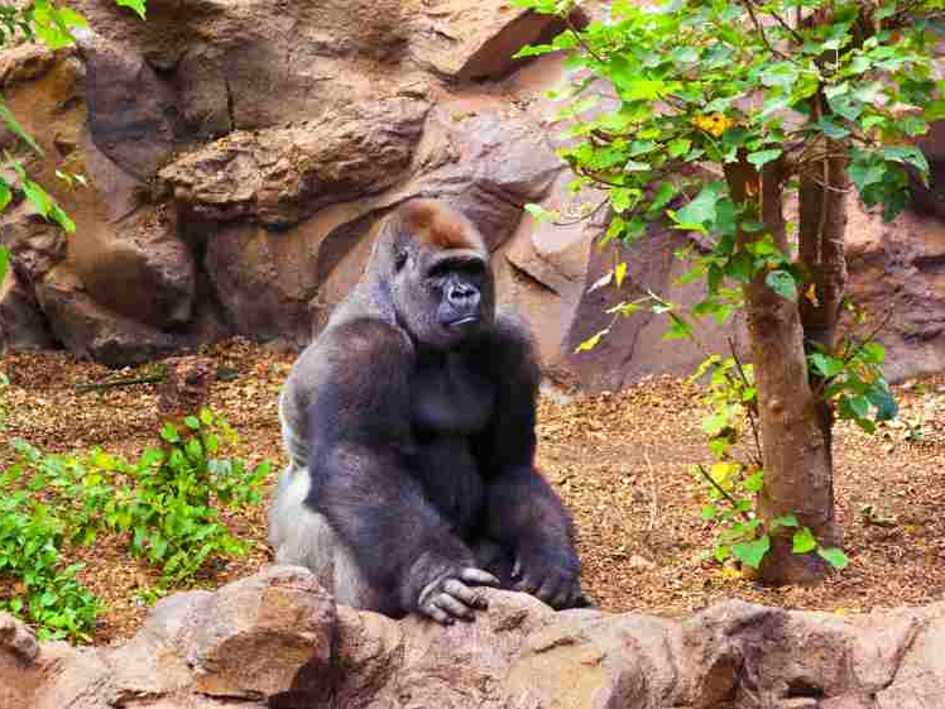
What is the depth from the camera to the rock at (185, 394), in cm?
930.5
